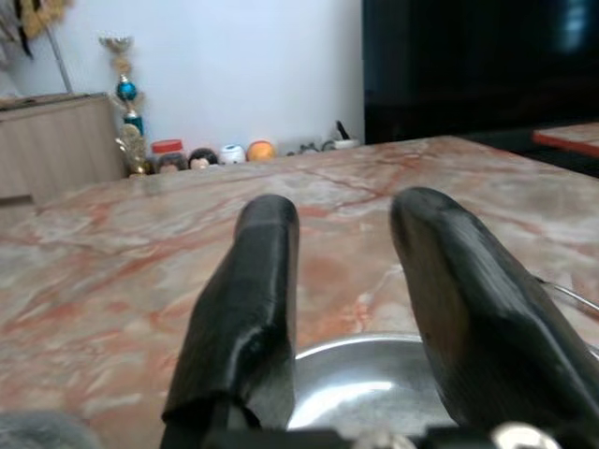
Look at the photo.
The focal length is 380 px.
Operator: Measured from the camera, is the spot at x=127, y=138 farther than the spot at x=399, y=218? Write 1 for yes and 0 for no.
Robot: 1
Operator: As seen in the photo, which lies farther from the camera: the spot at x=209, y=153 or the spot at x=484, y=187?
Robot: spot at x=209, y=153
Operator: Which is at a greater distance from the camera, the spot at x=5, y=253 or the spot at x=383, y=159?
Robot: spot at x=383, y=159
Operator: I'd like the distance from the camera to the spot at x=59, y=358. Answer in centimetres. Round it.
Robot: 29
